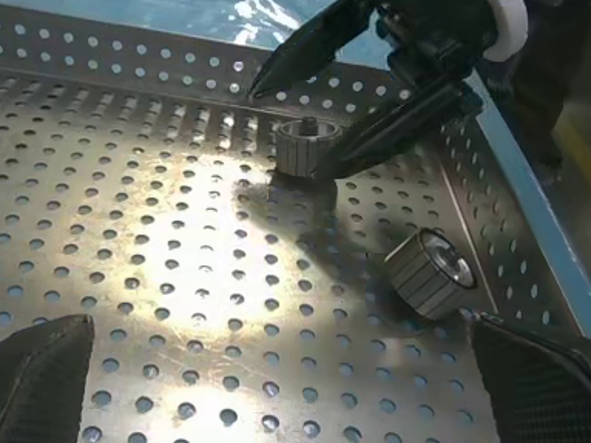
What's the depth of the spot at (108, 284) in this frame (inches)? Leave out the unit.
9.4
Please compare the spot at (364, 121) and the spot at (303, 329) and say which is nearer to the camera.
spot at (303, 329)
what depth is the spot at (260, 155) at
In inches, please. Leave out the unit.
13.6
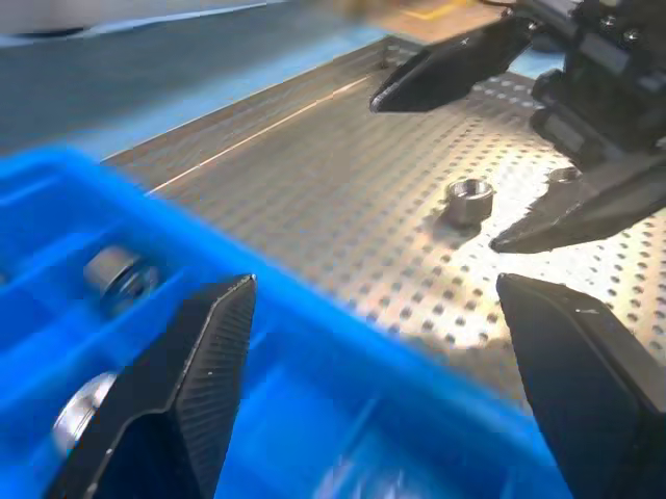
What's the depth of the spot at (263, 134) in this frame (inches)? Leave out the unit.
15.0
Please compare the spot at (193, 404) and the spot at (121, 221) and say which is nearer to the camera.
spot at (193, 404)
what depth is the spot at (105, 353) at
In inches, please. Leave out the unit.
7.0
